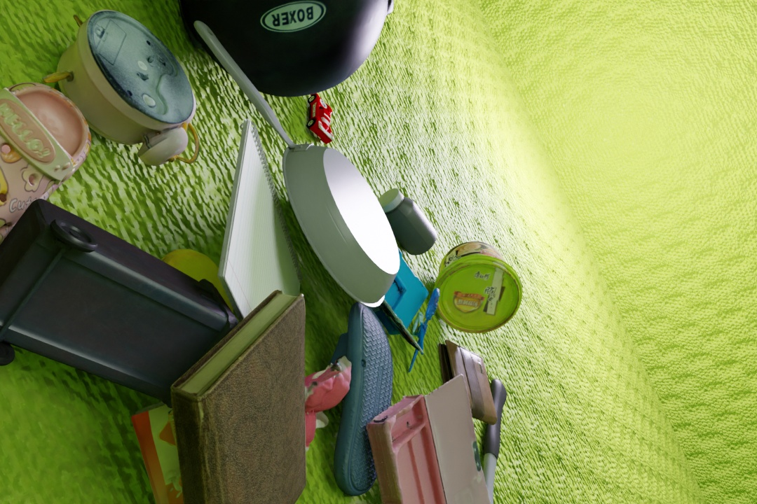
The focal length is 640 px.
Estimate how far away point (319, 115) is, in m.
0.94
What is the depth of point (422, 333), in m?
0.92
